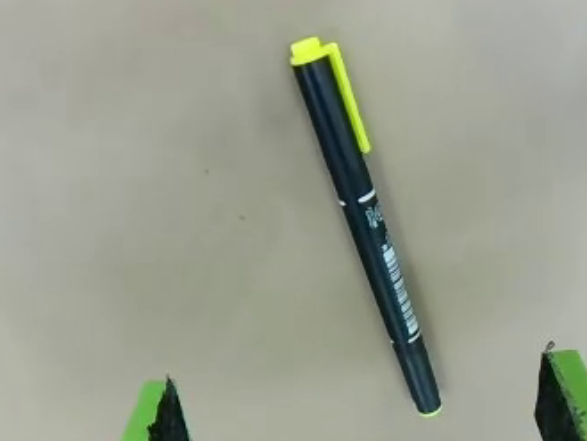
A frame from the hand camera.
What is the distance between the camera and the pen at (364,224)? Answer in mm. 189
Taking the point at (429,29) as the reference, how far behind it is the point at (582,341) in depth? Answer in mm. 38
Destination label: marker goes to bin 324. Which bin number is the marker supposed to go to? The marker should go to bin 324.
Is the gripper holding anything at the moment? No, the gripper's fingers are apart and nothing is held between them.
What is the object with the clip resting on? It is lying on a plain, pale surface.
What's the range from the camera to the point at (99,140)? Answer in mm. 194
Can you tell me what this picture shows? A black pen or marker with a yellow clip lies on a pale surface, with the green and black tips of a gripper at the bottom edge.
